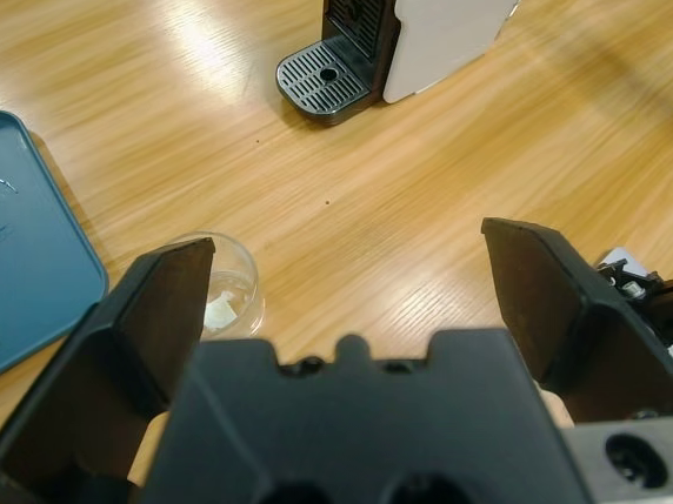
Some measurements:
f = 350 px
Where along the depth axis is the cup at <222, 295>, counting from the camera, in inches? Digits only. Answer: 12.1
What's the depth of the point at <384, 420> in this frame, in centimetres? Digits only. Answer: 4.5
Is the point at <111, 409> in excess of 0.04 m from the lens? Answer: yes
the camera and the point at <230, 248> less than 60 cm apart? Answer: yes
